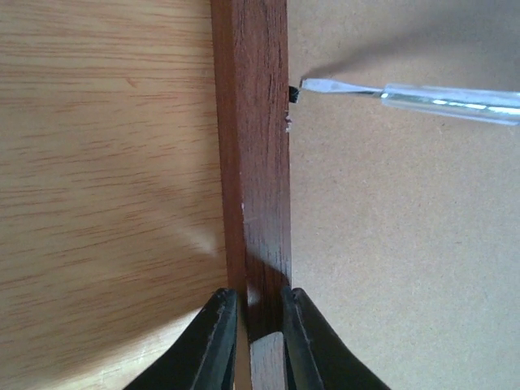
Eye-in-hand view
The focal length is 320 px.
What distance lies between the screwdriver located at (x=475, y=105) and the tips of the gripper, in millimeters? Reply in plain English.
From the end effector fingertips to the screwdriver located at (x=475, y=105) it is 120 millimeters.

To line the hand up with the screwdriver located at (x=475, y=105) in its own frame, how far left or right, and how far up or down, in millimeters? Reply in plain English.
The alignment correction needed for the screwdriver located at (x=475, y=105) in the gripper's own frame is 89 millimeters right and 48 millimeters up.

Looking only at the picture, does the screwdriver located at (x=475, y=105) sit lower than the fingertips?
No.

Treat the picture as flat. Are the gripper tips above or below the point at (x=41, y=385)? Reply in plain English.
The gripper tips appear above the point at (x=41, y=385) in the picture.

